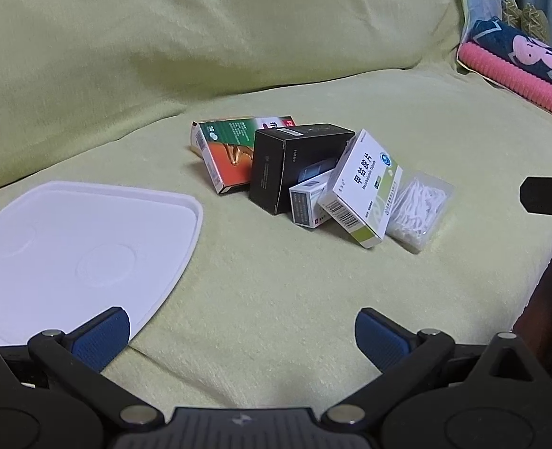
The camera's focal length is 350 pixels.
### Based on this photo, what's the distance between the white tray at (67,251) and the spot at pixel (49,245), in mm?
29 mm

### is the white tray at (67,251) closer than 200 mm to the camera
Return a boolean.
false

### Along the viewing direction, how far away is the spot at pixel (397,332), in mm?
108 mm

